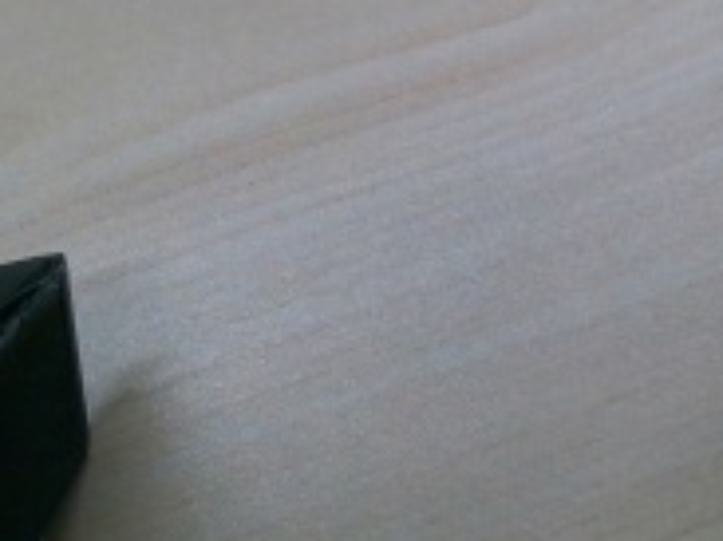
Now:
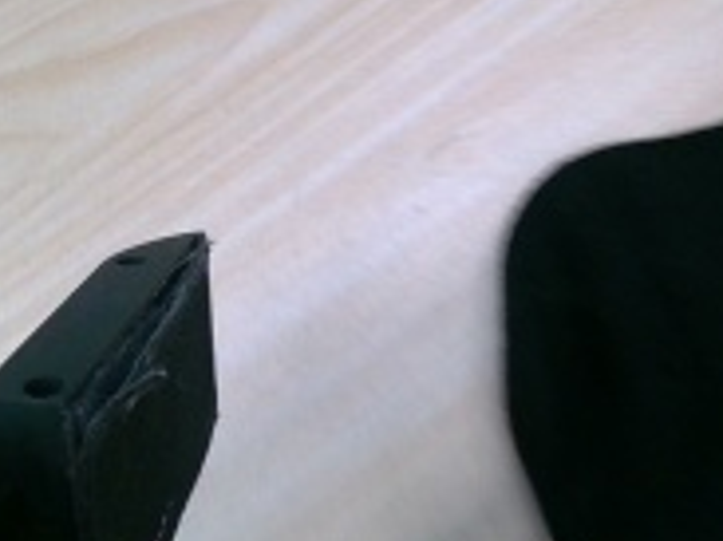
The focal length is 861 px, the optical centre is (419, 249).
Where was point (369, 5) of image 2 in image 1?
out of view
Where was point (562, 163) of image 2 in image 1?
out of view
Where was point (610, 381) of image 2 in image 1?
out of view
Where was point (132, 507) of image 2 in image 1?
on the gripper
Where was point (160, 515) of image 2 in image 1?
on the gripper
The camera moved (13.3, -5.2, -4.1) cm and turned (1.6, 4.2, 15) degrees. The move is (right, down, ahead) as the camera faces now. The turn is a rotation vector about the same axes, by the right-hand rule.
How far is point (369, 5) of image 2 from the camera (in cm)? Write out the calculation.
In image 1: out of view, so can't triangulate
Estimated depth ≈ 20.0 cm
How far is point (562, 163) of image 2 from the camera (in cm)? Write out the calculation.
In image 1: out of view, so can't triangulate
Estimated depth ≈ 17.6 cm
